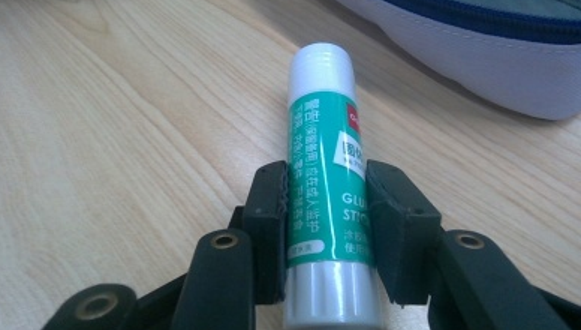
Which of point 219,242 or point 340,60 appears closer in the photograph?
point 219,242

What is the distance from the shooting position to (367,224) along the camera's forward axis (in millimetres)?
84

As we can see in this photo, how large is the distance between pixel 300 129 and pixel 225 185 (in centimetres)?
3.9

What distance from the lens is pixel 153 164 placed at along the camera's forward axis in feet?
0.415

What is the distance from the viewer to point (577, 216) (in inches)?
4.23

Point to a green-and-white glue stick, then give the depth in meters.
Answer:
(324, 176), 0.087 meters

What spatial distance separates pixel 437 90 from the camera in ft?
0.463

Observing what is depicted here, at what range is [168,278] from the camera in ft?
0.336

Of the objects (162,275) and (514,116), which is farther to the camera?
(514,116)

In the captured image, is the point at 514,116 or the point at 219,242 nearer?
the point at 219,242

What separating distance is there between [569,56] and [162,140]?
146mm

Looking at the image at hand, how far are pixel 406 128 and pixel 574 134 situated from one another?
0.066 meters

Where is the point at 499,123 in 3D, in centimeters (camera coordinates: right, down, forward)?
(8.5, -1.7, 13.0)

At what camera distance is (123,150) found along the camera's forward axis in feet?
0.429

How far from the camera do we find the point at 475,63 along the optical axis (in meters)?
0.118

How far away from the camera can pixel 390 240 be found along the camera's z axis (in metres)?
0.075

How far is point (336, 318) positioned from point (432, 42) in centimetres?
10.6

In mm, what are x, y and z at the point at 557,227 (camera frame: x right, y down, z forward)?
(90, 21, 106)
